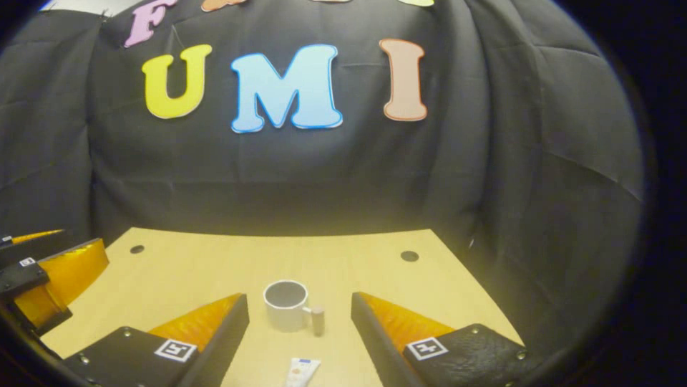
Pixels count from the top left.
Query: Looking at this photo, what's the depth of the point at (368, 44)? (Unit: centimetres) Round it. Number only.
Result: 54
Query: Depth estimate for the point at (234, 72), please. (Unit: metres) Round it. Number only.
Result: 0.52
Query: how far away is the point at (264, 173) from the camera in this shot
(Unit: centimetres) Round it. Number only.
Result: 63
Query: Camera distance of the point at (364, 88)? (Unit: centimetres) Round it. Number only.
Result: 59
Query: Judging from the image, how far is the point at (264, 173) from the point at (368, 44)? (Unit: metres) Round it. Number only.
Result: 0.54
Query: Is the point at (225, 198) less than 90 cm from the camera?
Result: Yes.
